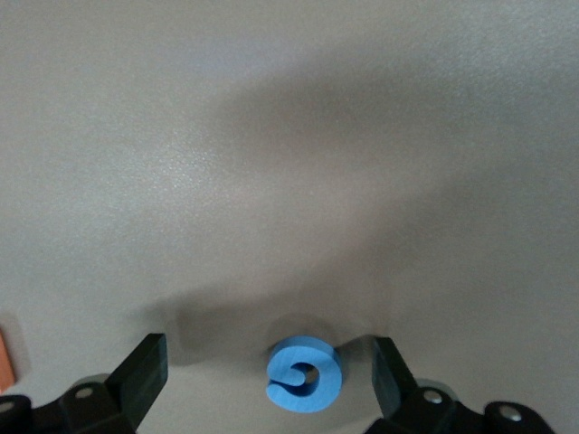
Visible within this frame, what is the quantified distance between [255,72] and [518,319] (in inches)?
5.65

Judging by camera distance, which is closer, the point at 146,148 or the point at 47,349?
the point at 146,148

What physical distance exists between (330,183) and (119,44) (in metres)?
0.092

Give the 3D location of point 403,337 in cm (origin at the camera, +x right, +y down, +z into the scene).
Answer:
(4.7, 4.9, 14.7)

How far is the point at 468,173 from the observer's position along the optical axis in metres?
0.131

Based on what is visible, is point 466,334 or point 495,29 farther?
point 466,334

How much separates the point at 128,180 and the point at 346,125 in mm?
87

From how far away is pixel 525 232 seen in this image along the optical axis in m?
0.135

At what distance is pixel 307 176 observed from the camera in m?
0.134

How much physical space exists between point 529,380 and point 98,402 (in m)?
0.166

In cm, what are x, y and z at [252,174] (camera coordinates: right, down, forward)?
(-1.5, -1.8, 13.5)

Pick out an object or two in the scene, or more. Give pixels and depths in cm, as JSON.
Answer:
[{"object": "blue curled letter", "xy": [304, 373], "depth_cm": 14.5}]

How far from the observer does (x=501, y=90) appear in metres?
0.125

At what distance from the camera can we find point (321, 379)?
0.145 meters

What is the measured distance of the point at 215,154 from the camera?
0.134m

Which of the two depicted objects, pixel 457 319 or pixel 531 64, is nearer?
pixel 531 64

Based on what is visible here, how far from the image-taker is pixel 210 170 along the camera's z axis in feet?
0.443

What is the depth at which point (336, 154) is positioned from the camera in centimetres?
13.2
